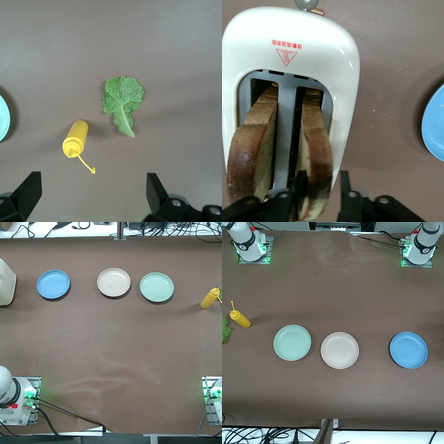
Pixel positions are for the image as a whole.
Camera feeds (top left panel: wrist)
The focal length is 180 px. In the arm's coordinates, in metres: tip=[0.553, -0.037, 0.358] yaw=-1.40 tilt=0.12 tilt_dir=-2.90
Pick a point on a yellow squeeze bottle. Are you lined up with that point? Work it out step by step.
Yellow squeeze bottle: pixel (75, 137)
Going straight down, the gripper lands at: (101, 102)
Gap right in the picture ≈ -0.057 m
Gap up in the picture ≈ -0.053 m
Picture right, in the arm's axes = (cos(yaw), sin(yaw)) = (cos(-1.40), sin(-1.40)) = (0.170, -0.985)
Picture up, in the arm's axes = (-sin(yaw), cos(yaw)) = (0.985, 0.170)
Move = gap right × picture right + gap up × picture up = -0.057 × (0.170, -0.985) + (-0.053) × (0.985, 0.170) = (-0.062, 0.047) m
Goal = tip + move = (0.553, -0.037) + (-0.062, 0.047) = (0.491, 0.010) m
Length of the move = √((-0.062)² + 0.047²) = 0.078 m
Lined up (within 0.02 m)? 0.078 ≥ 0.02, so no
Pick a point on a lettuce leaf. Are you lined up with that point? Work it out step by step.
Lettuce leaf: pixel (121, 100)
Going straight down, the gripper lands at: (101, 102)
Gap right in the picture ≈ 0.057 m
Gap up in the picture ≈ 0.012 m
Picture right, in the arm's axes = (cos(yaw), sin(yaw)) = (cos(-1.40), sin(-1.40)) = (0.170, -0.985)
Picture up, in the arm's axes = (-sin(yaw), cos(yaw)) = (0.985, 0.170)
Move = gap right × picture right + gap up × picture up = 0.057 × (0.170, -0.985) + 0.012 × (0.985, 0.170) = (0.022, -0.054) m
Goal = tip + move = (0.553, -0.037) + (0.022, -0.054) = (0.575, -0.091) m
Length of the move = √(0.022² + (-0.054)²) = 0.058 m
Lined up (within 0.02 m)? 0.058 ≥ 0.02, so no
